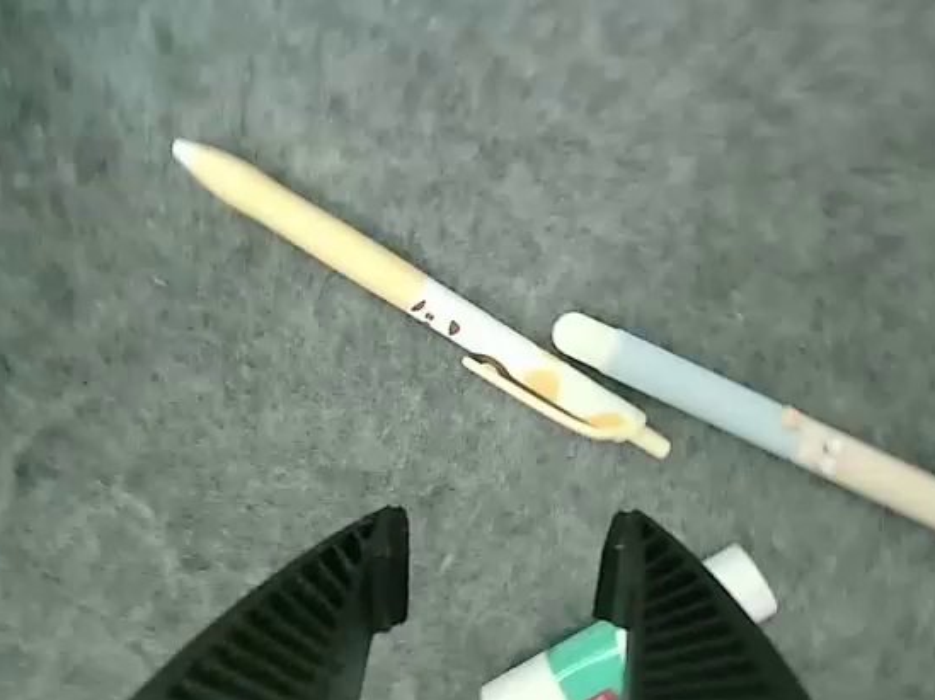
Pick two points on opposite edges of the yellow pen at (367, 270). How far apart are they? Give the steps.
Actual size ≈ 14.8 cm
Edge pixels: (172, 147), (661, 457)
Size in pixels = √((661 − 172)² + (457 − 147)²) = 579 px
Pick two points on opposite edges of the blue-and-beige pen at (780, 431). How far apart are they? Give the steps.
Actual size ≈ 1.3 cm
Edge pixels: (771, 452), (792, 407)
Size in pixels = √((792 − 771)² + (452 − 407)²) = 50 px
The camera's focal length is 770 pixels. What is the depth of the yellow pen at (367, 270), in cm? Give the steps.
Distance from the camera = focal length × actual size ÷ size in pixels = 770 × 14.8 ÷ 579 = 19.7 cm
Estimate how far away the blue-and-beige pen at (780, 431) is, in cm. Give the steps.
Distance from the camera = focal length × actual size ÷ size in pixels = 770 × 1.3 ÷ 50 = 20.0 cm
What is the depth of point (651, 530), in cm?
12.4
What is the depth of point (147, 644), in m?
0.211
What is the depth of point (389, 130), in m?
0.195
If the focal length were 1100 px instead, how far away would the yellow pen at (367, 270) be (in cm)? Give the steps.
Distance from the camera = focal length × actual size ÷ size in pixels = 1100 × 14.8 ÷ 579 = 28.1 cm
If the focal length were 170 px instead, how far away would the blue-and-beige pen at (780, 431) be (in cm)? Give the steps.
Distance from the camera = focal length × actual size ÷ size in pixels = 170 × 1.3 ÷ 50 = 4.4 cm
